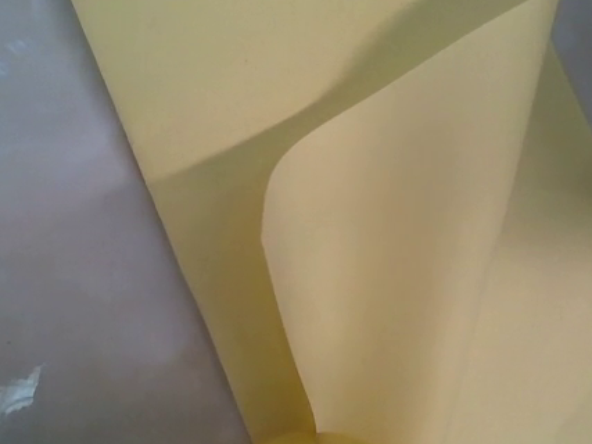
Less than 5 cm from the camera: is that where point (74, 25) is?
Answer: Nope.
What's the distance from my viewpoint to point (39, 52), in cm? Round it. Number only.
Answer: 9
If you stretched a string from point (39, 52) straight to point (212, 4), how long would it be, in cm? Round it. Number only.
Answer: 3
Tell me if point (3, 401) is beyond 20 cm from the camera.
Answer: Nope.
